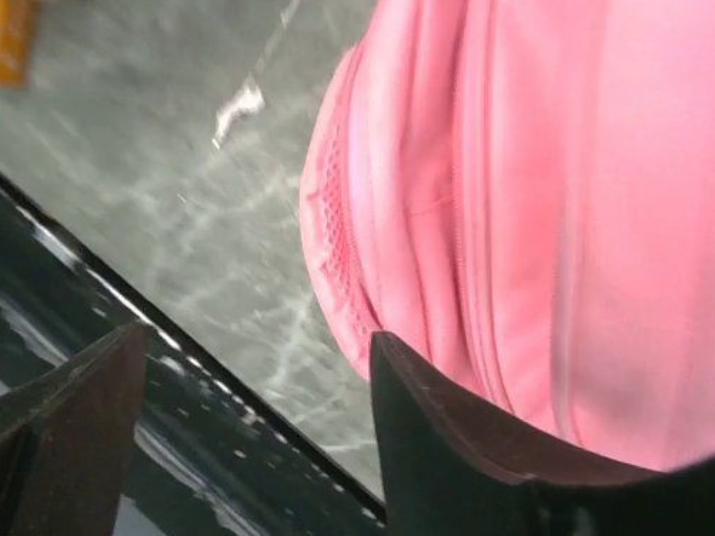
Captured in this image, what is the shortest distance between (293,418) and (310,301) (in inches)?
2.70

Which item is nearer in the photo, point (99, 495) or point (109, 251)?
point (99, 495)

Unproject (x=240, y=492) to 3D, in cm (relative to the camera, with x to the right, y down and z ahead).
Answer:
(-6.9, 13.2, 35.7)

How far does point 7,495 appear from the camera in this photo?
0.070 metres

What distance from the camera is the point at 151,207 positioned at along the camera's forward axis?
1.079 feet

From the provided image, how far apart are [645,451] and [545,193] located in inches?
3.46

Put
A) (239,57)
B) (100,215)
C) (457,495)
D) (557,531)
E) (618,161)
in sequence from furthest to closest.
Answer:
(100,215) → (239,57) → (618,161) → (457,495) → (557,531)

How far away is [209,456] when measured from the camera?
0.358 metres

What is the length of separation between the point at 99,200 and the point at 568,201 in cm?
25.6

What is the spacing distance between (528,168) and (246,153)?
0.482ft

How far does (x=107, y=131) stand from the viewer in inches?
12.80

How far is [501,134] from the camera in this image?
211 millimetres

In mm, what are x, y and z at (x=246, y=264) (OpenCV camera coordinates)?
(-59, -2, 322)

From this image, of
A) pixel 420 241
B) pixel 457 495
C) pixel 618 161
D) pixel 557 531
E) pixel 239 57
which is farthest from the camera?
pixel 239 57

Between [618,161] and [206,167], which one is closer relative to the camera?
[618,161]

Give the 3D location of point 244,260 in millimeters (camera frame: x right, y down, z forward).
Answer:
(-60, -4, 322)

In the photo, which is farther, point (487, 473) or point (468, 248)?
point (468, 248)

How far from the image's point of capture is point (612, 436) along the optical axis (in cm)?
21.0

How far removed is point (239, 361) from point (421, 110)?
0.188m

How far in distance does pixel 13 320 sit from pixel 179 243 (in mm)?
139

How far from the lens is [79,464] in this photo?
96 millimetres

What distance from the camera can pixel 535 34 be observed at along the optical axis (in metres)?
0.197

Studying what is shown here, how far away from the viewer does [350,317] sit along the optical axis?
243mm
